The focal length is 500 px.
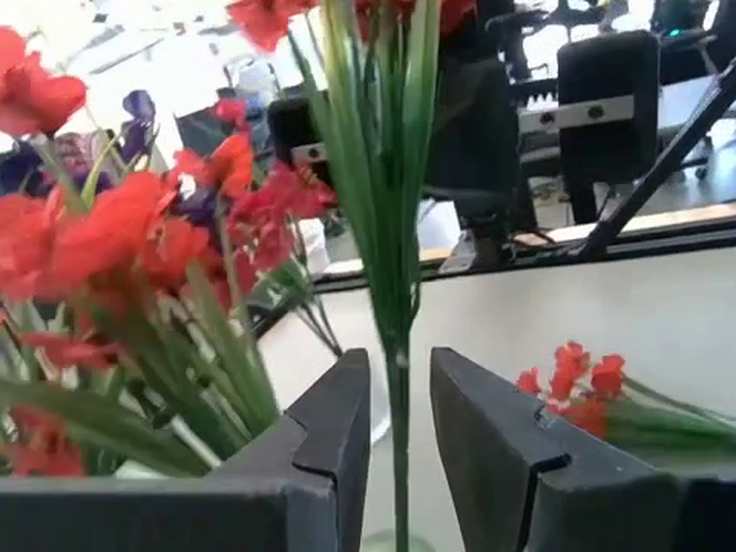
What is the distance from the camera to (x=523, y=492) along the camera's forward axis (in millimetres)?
66

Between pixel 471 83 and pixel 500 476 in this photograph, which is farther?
pixel 471 83

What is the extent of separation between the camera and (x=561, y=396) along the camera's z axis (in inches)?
16.38

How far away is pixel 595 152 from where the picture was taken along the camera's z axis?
8.99 inches

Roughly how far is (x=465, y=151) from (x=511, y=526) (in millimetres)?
183

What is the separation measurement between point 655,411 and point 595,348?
0.137 metres

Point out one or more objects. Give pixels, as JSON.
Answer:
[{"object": "thin green stem", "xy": [397, 422]}]

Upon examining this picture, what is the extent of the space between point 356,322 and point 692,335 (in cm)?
43.8

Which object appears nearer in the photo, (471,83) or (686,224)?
(471,83)

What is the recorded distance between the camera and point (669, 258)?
2.103 ft

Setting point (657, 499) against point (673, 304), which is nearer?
point (657, 499)

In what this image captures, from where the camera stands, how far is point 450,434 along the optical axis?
9.4 centimetres

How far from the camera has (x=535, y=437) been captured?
0.213ft

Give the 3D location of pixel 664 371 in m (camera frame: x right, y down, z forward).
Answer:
(0.272, 0.088, 0.451)

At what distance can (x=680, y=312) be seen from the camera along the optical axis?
0.526m

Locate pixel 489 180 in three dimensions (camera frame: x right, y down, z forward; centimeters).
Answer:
(5.6, -4.4, 23.0)

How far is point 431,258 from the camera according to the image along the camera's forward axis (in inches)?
34.62
